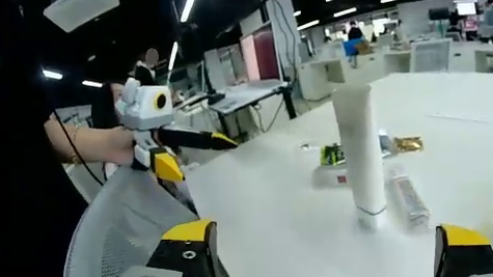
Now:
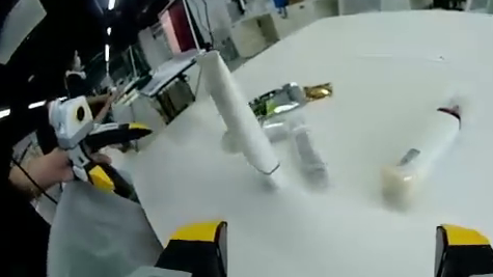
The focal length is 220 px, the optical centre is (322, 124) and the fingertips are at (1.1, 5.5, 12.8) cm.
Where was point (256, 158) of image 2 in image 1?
[369, 197]
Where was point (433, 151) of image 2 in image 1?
out of view
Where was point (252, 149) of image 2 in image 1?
[367, 188]
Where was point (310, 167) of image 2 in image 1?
[414, 213]
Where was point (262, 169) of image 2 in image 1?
[367, 209]
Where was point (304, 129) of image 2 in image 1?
[406, 177]
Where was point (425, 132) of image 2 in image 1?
out of view
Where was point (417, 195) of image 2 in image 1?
out of view
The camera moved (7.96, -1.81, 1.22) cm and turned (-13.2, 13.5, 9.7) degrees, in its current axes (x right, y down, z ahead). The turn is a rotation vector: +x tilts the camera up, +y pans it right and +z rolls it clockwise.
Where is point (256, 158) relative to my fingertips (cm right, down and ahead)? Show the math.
Match in image 1: (369, 197)
Lens distortion: too large to triangulate
Depth by eye ≈ 24.5 cm
Right of the camera ≈ -7.6 cm
Down from the camera ≈ 3.9 cm
From the fingertips = (right, down, depth) - fingertips = (-7.6, 3.9, 24.5) - (1.1, 5.5, 12.8) = (-8.7, -1.6, 11.7) cm
Between the fingers? no
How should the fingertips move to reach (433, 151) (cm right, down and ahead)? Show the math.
Match in image 1: out of view, so can't triangulate
Depth by eye ≈ 21.2 cm
Right of the camera ≈ 11.8 cm
Down from the camera ≈ 2.9 cm
From the fingertips = (right, down, depth) - fingertips = (11.8, 2.9, 21.2) - (1.1, 5.5, 12.8) = (10.7, -2.6, 8.4) cm
Between the fingers? no
